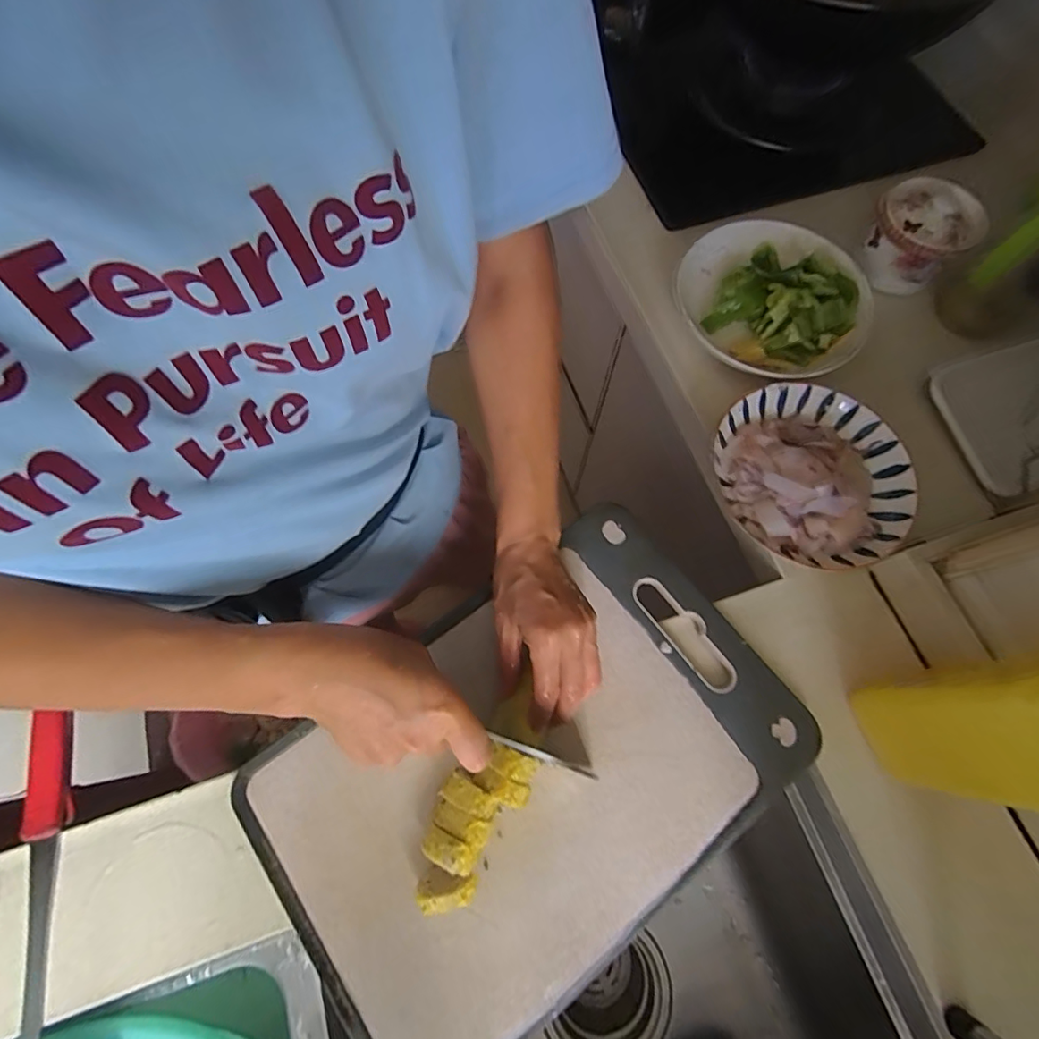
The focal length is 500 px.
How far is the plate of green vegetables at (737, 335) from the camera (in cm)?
53.2
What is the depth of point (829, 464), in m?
0.440
